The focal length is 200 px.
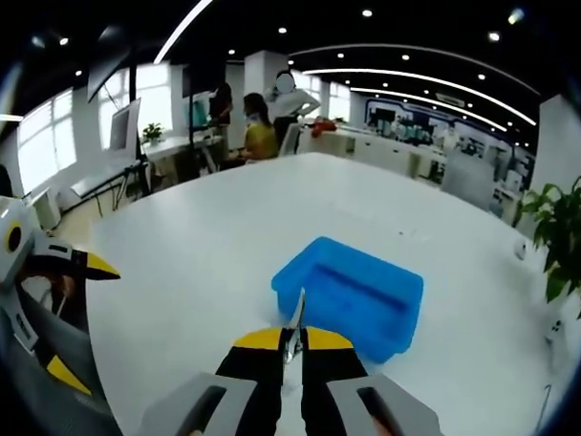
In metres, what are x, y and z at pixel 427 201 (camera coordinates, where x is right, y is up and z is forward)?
(0.482, 0.066, 0.593)

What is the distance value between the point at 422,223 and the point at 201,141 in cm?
208.2

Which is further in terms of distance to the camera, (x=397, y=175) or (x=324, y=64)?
(x=324, y=64)

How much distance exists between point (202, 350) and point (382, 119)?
583.5cm

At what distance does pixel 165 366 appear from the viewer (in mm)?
148

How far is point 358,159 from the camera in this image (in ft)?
8.458

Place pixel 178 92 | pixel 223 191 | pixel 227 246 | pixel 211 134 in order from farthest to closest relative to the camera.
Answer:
pixel 178 92 → pixel 211 134 → pixel 223 191 → pixel 227 246

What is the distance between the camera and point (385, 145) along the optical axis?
224.5 cm

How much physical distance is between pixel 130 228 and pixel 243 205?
0.309 m

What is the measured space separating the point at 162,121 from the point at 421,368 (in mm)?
4726

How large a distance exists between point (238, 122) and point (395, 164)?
3623 mm

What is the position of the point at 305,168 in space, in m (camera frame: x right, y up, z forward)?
(0.061, 0.204, 0.817)

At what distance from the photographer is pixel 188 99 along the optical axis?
1.447 m

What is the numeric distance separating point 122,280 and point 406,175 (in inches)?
108.02

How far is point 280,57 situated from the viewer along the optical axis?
3.175 metres

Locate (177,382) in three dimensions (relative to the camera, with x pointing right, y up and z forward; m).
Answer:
(-0.122, -0.172, 0.134)

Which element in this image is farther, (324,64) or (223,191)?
(324,64)

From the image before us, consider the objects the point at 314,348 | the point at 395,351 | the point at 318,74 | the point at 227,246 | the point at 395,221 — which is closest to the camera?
the point at 314,348

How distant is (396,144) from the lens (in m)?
2.163

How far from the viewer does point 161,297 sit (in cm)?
23.4

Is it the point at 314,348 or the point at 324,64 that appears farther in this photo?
the point at 324,64

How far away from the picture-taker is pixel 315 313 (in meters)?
0.195

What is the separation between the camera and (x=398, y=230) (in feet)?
1.364
